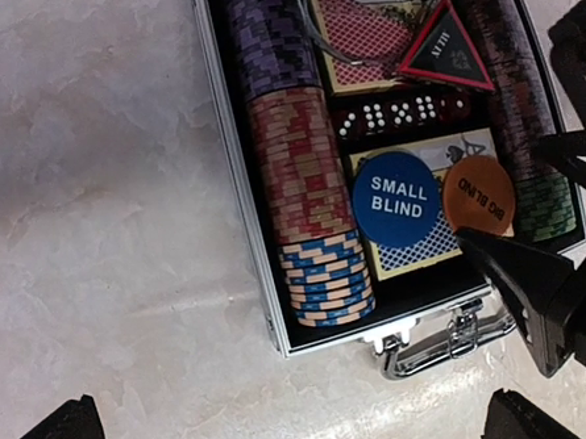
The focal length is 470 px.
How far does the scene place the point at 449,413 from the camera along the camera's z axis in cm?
26.1

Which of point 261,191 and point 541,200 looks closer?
point 261,191

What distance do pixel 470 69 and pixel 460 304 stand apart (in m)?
0.13

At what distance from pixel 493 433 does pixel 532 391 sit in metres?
0.23

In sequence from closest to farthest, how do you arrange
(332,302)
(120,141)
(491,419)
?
(491,419), (332,302), (120,141)

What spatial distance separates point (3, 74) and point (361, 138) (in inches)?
7.85

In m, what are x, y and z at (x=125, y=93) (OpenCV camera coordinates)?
(-0.088, -0.066, 0.228)

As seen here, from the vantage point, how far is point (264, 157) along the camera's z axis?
0.683ft

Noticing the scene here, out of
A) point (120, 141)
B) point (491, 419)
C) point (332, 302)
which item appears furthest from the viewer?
point (120, 141)

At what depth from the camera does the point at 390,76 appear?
9.19 inches

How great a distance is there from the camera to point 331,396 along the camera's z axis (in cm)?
24.5

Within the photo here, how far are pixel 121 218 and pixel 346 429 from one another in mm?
168

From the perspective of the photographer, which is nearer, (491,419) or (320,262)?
(491,419)

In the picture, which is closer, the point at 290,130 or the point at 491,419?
the point at 491,419

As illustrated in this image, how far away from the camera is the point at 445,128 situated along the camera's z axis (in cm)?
24.8

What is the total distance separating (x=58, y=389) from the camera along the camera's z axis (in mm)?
212

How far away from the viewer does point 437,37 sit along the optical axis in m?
0.23

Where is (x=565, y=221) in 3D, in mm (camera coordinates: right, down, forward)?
(160, 3, 242)

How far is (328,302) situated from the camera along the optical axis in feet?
0.66

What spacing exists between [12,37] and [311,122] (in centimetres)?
17.6

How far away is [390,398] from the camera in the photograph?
0.25m

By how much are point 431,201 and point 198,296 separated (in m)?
0.13

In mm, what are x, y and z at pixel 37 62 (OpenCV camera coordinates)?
(-139, -85, 217)
